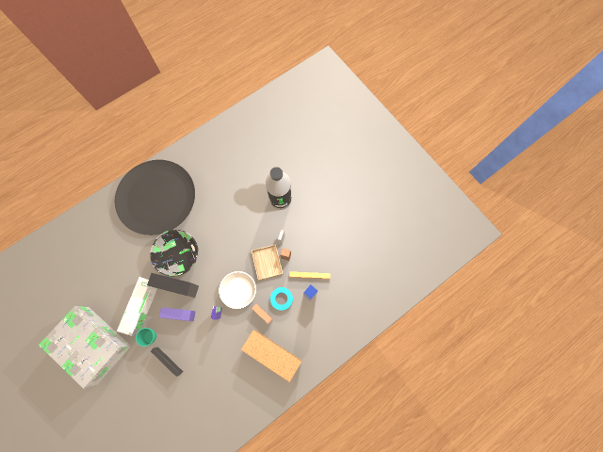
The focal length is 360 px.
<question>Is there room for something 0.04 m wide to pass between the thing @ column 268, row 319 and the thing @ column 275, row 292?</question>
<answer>no</answer>
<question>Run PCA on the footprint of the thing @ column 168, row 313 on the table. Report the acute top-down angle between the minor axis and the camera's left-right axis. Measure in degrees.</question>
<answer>about 84 degrees</answer>
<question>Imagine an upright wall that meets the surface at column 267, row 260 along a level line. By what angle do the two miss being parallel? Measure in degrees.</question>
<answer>about 90 degrees</answer>
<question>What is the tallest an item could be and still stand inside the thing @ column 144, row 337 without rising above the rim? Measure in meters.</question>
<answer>about 0.03 m</answer>
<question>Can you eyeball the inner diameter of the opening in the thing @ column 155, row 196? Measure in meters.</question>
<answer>about 0.22 m</answer>
